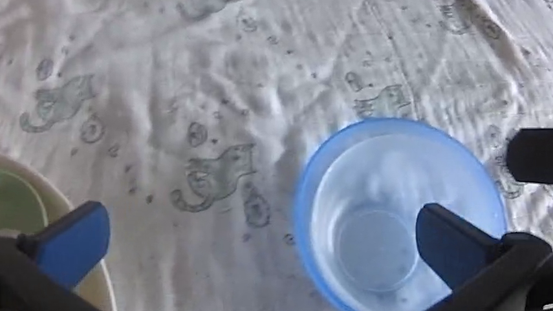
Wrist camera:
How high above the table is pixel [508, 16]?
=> Its height is 0.0 cm.
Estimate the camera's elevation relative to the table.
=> It's 23.2 cm up.
